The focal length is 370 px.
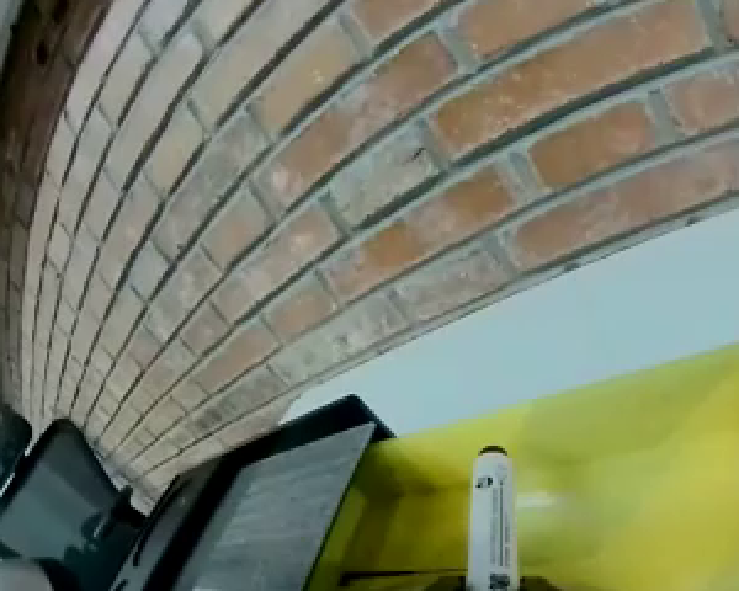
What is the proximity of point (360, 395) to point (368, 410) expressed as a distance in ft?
0.783

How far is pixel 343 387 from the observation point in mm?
462

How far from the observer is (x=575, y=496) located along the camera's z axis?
12.0 centimetres

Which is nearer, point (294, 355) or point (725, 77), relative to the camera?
point (725, 77)

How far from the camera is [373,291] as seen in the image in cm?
41.6

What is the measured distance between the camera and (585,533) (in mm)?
104

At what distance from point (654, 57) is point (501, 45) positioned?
0.378ft

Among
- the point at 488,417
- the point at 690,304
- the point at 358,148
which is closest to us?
the point at 488,417

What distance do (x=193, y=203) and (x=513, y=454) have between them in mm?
452

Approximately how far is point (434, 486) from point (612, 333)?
15.4cm

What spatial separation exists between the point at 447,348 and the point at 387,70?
0.825 feet

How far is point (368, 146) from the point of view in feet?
1.139

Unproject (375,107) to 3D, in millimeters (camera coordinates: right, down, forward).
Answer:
(-1, -163, 328)

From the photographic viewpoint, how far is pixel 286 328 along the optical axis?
0.497 meters

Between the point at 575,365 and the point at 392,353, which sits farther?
the point at 392,353

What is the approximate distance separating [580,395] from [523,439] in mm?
34

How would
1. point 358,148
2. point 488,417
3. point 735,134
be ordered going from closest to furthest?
point 488,417, point 735,134, point 358,148

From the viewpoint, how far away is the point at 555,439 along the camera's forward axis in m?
0.131

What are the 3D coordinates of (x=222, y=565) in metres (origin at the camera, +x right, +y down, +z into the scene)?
(-0.086, 0.132, 0.167)

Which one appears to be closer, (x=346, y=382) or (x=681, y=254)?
(x=681, y=254)

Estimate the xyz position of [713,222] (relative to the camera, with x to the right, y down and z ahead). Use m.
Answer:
(0.273, -0.080, 0.229)

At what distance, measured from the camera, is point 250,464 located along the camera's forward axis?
0.808ft

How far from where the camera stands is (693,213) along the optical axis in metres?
0.242
